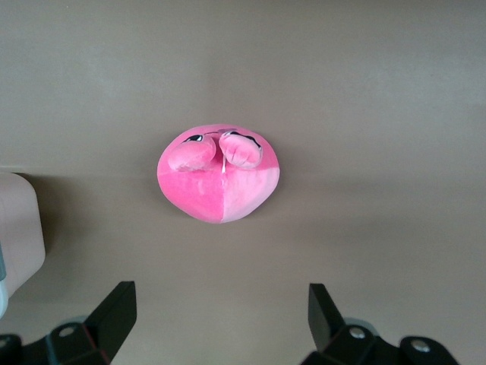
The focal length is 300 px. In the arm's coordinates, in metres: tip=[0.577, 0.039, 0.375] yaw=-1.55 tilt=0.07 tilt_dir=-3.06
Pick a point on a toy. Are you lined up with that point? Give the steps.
Toy: pixel (218, 170)
Where the gripper would land: (234, 194)
Offset right in the picture: about -0.020 m
Offset up in the picture: about 0.034 m
Picture right, in the arm's axes = (cos(yaw), sin(yaw)) = (cos(-1.55), sin(-1.55)) = (0.021, -1.000)
Picture up, in the arm's axes = (-sin(yaw), cos(yaw)) = (1.000, 0.021)
Move = offset right * picture right + offset up * picture up = -0.020 * (0.021, -1.000) + 0.034 * (1.000, 0.021) = (0.034, 0.021) m
Goal = tip + move = (0.577, 0.039) + (0.034, 0.021) = (0.611, 0.060) m
Length of the move = sqrt(0.034^2 + 0.021^2) = 0.040 m
Lined up (within 0.02 m)? 0.040 >= 0.02, so no
